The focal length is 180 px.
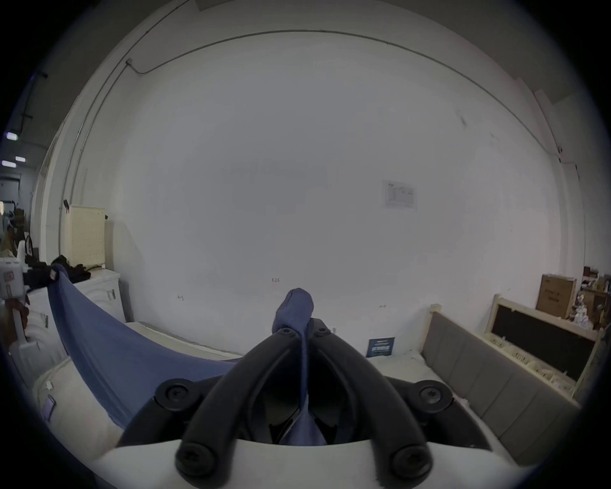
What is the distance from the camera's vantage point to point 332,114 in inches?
35.56

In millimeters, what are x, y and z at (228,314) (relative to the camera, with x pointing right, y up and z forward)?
(-461, -414, 960)

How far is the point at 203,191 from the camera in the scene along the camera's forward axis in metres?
0.938

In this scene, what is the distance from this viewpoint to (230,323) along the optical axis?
962 mm

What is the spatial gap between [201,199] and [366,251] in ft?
3.258

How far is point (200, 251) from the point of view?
0.952 m

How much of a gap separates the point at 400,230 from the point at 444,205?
391mm

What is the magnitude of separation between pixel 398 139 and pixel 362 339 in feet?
4.078

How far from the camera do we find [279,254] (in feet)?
3.096

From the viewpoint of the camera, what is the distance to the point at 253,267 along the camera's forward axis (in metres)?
0.948

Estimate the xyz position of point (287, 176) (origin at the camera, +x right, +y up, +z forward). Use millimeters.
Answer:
(-96, 366, 927)

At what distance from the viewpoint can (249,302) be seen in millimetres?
956

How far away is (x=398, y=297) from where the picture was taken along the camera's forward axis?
941 millimetres

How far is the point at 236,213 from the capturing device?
939mm

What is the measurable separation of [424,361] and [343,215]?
0.994m

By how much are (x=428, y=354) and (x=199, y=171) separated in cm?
176.4

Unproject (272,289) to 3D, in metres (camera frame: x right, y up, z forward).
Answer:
(-0.180, -0.245, 0.951)

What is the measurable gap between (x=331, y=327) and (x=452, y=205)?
43.06 inches
